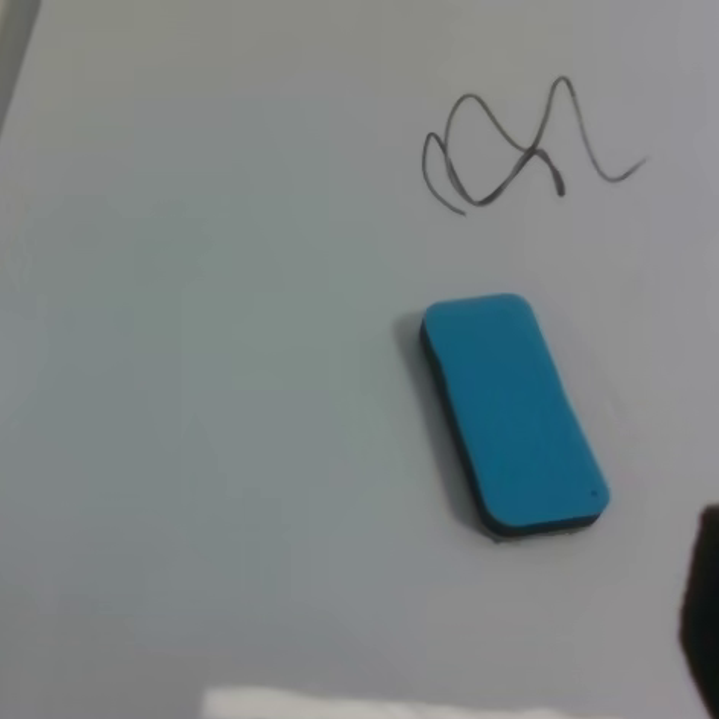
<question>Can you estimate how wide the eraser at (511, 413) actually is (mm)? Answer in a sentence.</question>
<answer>A grasp on the eraser at (511, 413) requires a jaw opening of about 45 millimetres.</answer>
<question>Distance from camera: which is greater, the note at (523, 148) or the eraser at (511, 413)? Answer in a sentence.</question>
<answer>Of the two, the note at (523, 148) and the eraser at (511, 413), the farther is the note.</answer>
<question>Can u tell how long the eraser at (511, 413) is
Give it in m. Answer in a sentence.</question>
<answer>The longest measurement of the eraser at (511, 413) is around 0.096 metres.</answer>
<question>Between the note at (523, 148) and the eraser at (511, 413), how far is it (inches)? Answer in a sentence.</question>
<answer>From the eraser at (511, 413) to the note at (523, 148) it is 5.7 inches.</answer>
